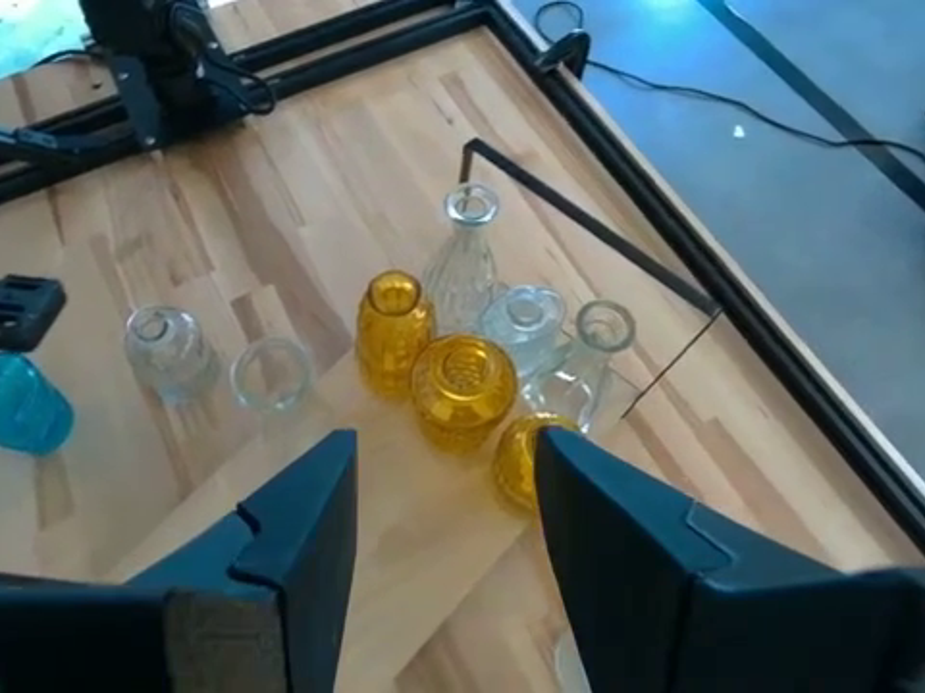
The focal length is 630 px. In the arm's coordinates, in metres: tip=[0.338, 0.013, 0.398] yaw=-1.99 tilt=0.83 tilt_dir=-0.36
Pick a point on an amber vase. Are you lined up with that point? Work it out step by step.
Amber vase: pixel (397, 308)
Going straight down, the gripper lands at: (441, 611)
Offset right in the image: about -0.024 m
Offset up in the image: about 0.181 m
Image right, in the arm's axes = (cos(yaw), sin(yaw)) = (cos(-1.99), sin(-1.99)) = (-0.407, -0.913)
Image up, in the arm's axes = (-sin(yaw), cos(yaw)) = (0.913, -0.407)
Move = offset right * image right + offset up * image up = -0.024 * (-0.407, -0.913) + 0.181 * (0.913, -0.407) = (0.175, -0.052) m
Target = tip + move = (0.338, 0.013) + (0.175, -0.052) = (0.513, -0.039) m
Length of the move = sqrt(0.175^2 + (-0.052)^2) = 0.183 m
Lined up (within 0.02 m)? 0.183 >= 0.02, so no
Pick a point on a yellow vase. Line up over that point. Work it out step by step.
Yellow vase: pixel (465, 384)
Going straight down, the gripper lands at: (441, 611)
Offset right in the image: about 0.020 m
Offset up in the image: about 0.130 m
Image right, in the arm's axes = (cos(yaw), sin(yaw)) = (cos(-1.99), sin(-1.99)) = (-0.407, -0.913)
Image up, in the arm's axes = (-sin(yaw), cos(yaw)) = (0.913, -0.407)
Move = offset right * image right + offset up * image up = 0.020 * (-0.407, -0.913) + 0.130 * (0.913, -0.407) = (0.111, -0.071) m
Target = tip + move = (0.338, 0.013) + (0.111, -0.071) = (0.449, -0.058) m
Length of the move = sqrt(0.111^2 + (-0.071)^2) = 0.132 m
Lined up before moving (within 0.02 m)? 0.132 >= 0.02, so no
